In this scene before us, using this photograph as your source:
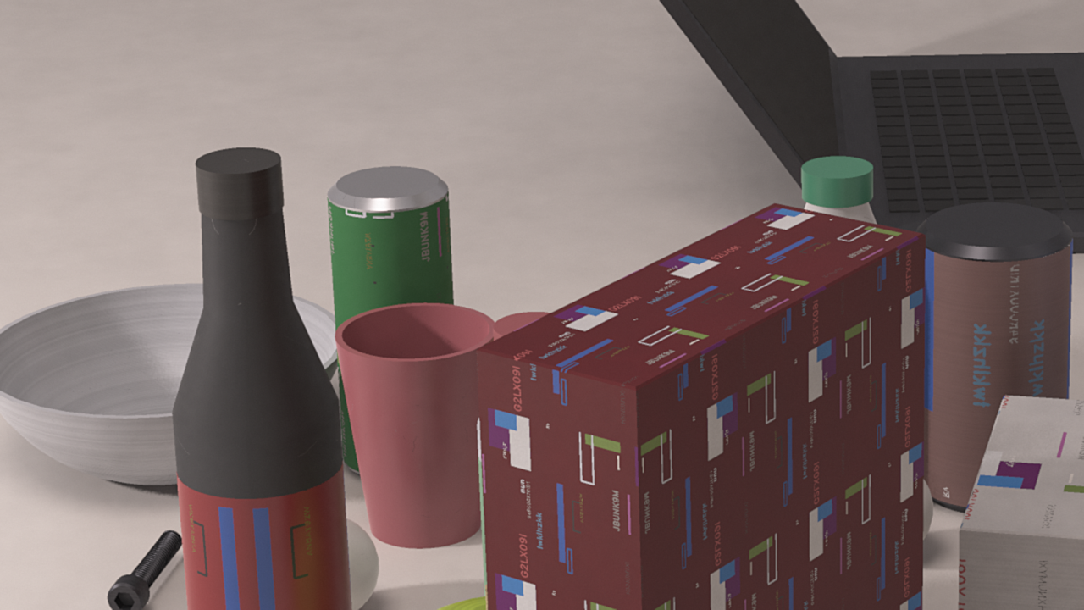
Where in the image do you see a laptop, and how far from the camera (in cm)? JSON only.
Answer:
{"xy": [903, 113], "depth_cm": 187.8}

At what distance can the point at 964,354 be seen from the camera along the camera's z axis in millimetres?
1350

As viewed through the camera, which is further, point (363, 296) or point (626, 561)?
point (363, 296)

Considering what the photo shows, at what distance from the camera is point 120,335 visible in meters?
1.524

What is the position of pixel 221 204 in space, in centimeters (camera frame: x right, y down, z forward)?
(-11.1, -3.5, 111.4)

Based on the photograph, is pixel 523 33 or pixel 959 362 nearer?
pixel 959 362

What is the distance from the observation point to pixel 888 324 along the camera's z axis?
1076 mm

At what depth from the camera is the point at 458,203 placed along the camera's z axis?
1.792m

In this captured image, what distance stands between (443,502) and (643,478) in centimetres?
38.9

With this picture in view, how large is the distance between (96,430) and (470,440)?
16.5 cm

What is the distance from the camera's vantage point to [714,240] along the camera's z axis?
108.5cm

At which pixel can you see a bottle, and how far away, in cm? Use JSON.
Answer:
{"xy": [256, 413], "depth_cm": 112.7}

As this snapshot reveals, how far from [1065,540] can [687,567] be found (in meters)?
0.234

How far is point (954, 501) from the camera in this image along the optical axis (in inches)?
54.16

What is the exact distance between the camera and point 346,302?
1404mm

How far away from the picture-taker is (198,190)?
112.1 cm

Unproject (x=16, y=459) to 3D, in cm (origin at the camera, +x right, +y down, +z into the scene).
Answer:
(-24.1, 7.1, 147.1)

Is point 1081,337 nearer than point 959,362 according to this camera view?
No

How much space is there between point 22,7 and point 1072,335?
92.5 cm
